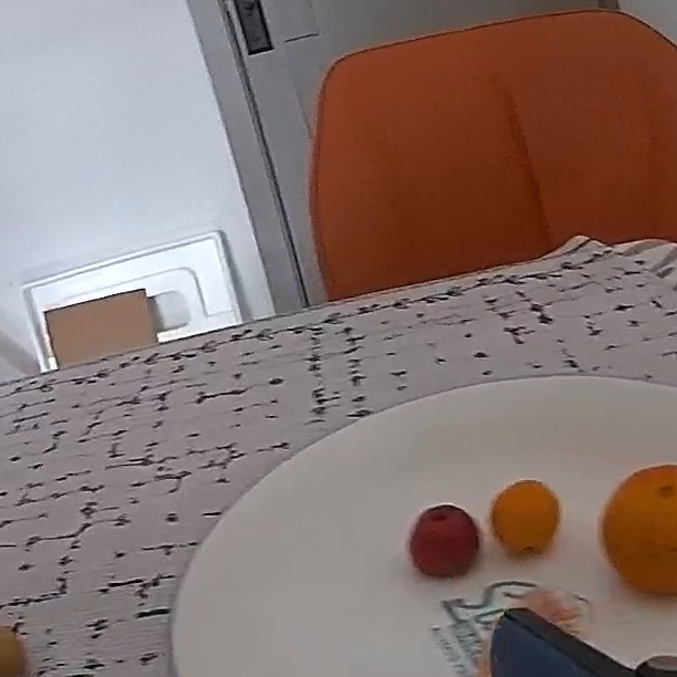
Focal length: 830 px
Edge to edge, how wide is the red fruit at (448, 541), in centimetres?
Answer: It measures about 2.4 centimetres.
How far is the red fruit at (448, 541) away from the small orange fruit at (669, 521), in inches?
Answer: Roughly 2.9 inches in a straight line.
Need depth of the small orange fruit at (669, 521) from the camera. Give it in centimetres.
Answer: The small orange fruit at (669, 521) sits about 21.9 centimetres away.
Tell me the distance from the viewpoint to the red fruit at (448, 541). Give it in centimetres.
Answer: Its depth is about 26.4 centimetres.
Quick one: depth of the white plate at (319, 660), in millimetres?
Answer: That's 247 millimetres.
